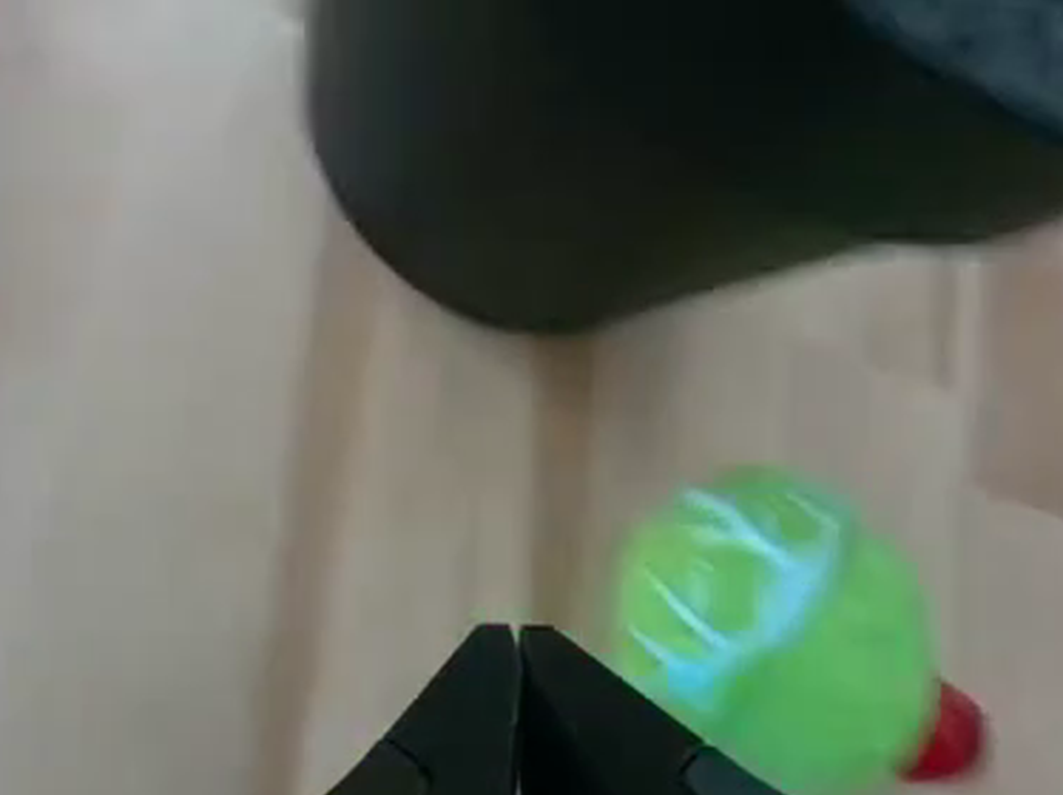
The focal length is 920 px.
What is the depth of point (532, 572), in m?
0.150
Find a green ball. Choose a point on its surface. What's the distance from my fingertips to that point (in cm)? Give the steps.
Where the fingertips would meet: pixel (533, 675), depth ≈ 11.0 cm
Green ball: pixel (777, 623), depth ≈ 14.7 cm
Forward = object depth - fingertip depth = 14.7 - 11.0 = 3.7 cm
Right of the fingertips ≈ 4.3 cm
Down from the fingertips ≈ -0.2 cm
Distance = √(forward² + right² + down²) = √(3.7² + 4.3² + (-0.2)²) = 5.7 cm
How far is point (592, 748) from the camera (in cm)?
7.5
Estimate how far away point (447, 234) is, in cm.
12.9
